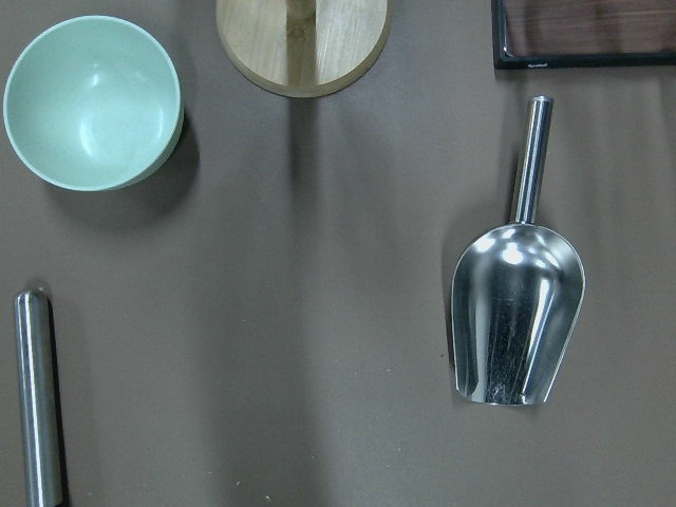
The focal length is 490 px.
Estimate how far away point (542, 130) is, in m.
0.353
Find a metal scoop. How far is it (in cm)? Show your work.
Location: (518, 290)
Opposite edges: (478, 238), (583, 273)
Apparent span = sqrt((583 - 478)**2 + (273 - 238)**2) = 111 px
Physical span ~ 8.0 cm
Distance = focal length * physical span / apparent span = 490 * 8.0 / 111 = 35.3 cm
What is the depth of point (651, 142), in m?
0.403
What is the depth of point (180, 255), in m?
0.409
